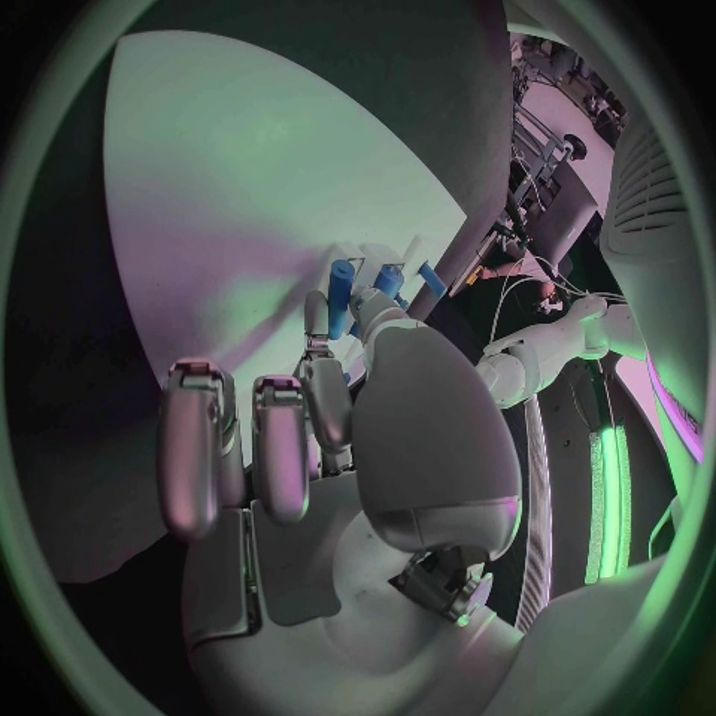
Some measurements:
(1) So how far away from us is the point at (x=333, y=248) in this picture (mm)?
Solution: 121 mm
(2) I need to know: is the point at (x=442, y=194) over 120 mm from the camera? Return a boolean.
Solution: true
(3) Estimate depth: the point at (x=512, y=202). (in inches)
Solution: 20.0 in
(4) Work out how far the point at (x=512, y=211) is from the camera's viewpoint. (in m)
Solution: 0.531 m
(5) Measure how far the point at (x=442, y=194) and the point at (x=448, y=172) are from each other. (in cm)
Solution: 2.2 cm
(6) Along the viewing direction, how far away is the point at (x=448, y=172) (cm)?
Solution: 14.7 cm
